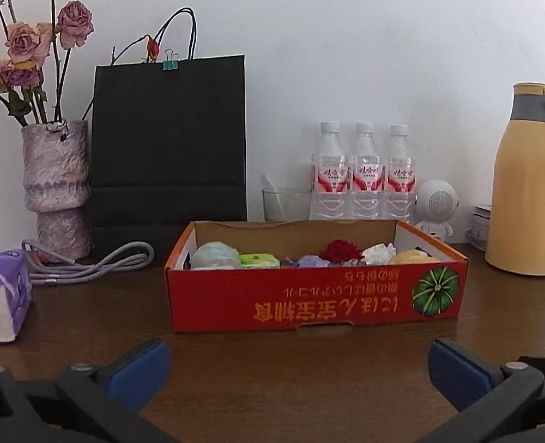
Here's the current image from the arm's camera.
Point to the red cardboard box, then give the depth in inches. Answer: [318, 302], 16.0 in
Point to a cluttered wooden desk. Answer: [302, 368]
